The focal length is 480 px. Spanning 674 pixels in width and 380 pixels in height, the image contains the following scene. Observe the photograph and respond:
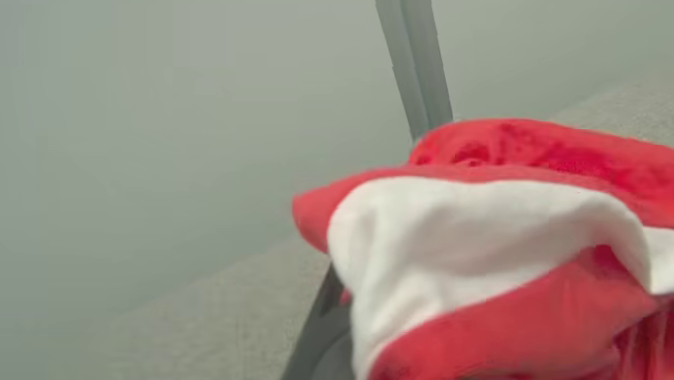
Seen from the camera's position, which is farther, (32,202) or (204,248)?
(204,248)

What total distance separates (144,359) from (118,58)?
345mm

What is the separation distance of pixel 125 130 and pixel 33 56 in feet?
0.366

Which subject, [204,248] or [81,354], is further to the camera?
[204,248]

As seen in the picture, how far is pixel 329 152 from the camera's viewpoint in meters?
0.644

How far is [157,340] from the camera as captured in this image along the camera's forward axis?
0.326 m

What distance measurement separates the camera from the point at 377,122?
2.133ft

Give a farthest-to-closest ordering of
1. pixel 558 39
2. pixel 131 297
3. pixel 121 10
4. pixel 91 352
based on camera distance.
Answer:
pixel 558 39 → pixel 131 297 → pixel 121 10 → pixel 91 352

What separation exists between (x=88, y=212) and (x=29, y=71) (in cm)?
16.4

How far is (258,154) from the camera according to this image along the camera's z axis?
614 millimetres

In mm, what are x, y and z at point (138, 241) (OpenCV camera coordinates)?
(-248, 65, 607)

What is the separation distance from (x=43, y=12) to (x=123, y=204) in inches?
8.60

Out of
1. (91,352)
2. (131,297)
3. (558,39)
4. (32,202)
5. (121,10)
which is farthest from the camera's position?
(558,39)

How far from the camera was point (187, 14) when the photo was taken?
528 mm

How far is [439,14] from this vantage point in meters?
0.620

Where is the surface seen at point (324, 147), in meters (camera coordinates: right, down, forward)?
(-0.016, -0.056, 0.639)

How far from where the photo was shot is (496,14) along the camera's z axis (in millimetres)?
642

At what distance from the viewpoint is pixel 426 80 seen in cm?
64.9

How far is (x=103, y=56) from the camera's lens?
0.518 m

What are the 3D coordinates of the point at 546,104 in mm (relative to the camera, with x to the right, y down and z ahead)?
(320, -131, 723)

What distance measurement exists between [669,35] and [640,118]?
1.704 ft

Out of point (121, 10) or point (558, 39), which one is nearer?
point (121, 10)

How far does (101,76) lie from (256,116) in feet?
0.561
